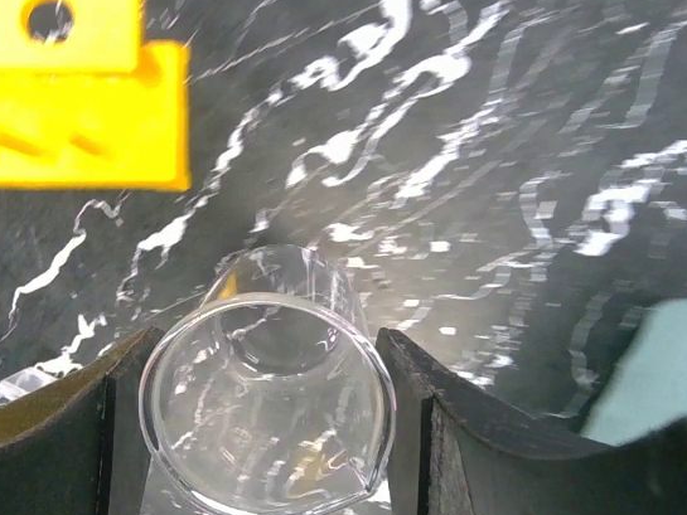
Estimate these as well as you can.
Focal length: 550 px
Tell me the distance between the camera and the spot at (103, 175). Roughly is fine. 28 cm.
Tell me the distance between the camera and the spot at (1, 513). Roughly is fine. 6 cm.
Tell me the distance between the camera and the spot at (511, 1). Roughly is fine. 32 cm.
Tell me the distance between the camera and the spot at (532, 440). Roughly is fine. 7 cm.
Tell me the distance between the camera and the spot at (392, 16). Roughly is fine. 31 cm.
